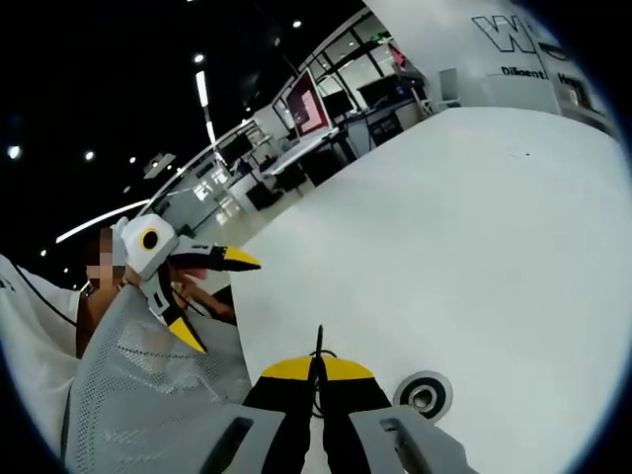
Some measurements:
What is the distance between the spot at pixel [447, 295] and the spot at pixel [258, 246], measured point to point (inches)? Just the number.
16.2
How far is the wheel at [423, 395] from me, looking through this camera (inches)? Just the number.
4.0
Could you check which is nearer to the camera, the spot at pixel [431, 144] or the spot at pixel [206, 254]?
spot at pixel [206, 254]
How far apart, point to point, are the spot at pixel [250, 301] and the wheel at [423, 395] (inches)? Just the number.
11.2
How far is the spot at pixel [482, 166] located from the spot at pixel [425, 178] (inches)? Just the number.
4.7
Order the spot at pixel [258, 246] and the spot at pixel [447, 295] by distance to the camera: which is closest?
spot at pixel [447, 295]
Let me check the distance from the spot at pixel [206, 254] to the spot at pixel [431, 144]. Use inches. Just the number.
22.0
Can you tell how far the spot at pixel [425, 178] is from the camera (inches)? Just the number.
12.9
